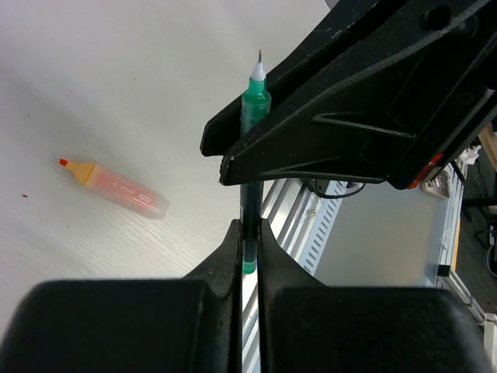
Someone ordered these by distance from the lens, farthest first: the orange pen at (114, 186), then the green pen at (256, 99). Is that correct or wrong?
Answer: Correct.
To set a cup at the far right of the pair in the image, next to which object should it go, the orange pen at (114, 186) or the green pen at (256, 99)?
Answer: The green pen.
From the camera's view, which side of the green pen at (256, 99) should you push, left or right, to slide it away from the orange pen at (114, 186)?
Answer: Left.
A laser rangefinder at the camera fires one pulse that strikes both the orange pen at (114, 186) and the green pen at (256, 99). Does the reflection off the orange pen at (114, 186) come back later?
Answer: Yes.
